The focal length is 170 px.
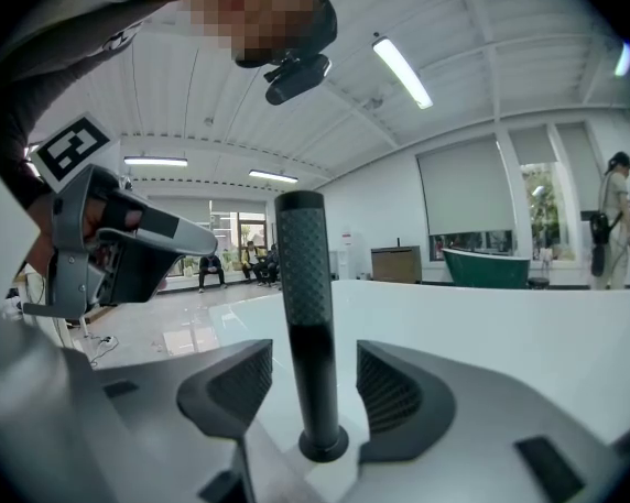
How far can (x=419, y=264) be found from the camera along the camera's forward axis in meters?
2.515

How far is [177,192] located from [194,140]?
196.9 cm

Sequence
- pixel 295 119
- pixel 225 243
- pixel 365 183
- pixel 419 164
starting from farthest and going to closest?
pixel 225 243 > pixel 365 183 > pixel 419 164 > pixel 295 119

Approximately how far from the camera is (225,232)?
4308 mm

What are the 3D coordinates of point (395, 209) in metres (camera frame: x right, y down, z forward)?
(1.588, -0.830, 3.040)

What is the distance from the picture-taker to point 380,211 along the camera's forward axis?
3.281 m

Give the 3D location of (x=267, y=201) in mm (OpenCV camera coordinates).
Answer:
(-1504, -1567, 5018)

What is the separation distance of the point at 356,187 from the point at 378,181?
0.558m

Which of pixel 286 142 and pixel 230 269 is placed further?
pixel 230 269

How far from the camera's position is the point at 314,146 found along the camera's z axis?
295.9 cm

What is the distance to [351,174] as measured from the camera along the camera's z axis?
3.713 metres

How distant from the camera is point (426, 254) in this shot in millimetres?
2660

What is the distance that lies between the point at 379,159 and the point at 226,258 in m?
4.530

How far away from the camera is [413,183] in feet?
8.992

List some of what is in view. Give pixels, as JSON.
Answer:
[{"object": "round black collar", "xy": [322, 444]}]

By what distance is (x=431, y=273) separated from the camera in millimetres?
2595

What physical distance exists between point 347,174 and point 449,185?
2.262 meters

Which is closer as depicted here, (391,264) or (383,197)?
(391,264)
